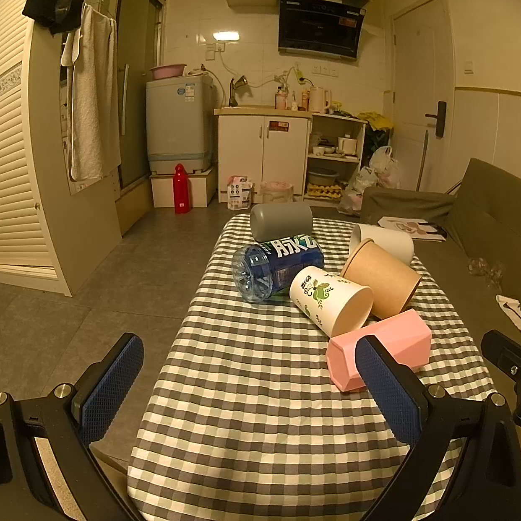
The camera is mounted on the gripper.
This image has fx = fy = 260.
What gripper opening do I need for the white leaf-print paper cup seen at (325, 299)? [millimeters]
It measures about 59 mm.
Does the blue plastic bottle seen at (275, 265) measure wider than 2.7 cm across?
yes
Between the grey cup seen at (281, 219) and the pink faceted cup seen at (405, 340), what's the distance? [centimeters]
They're about 29.7 cm apart.
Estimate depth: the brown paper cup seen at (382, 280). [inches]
The brown paper cup seen at (382, 280) sits about 10.6 in away.
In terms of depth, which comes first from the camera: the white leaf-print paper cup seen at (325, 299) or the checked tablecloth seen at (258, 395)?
The checked tablecloth is closer.
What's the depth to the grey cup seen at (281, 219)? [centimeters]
Looks like 44.1 cm.
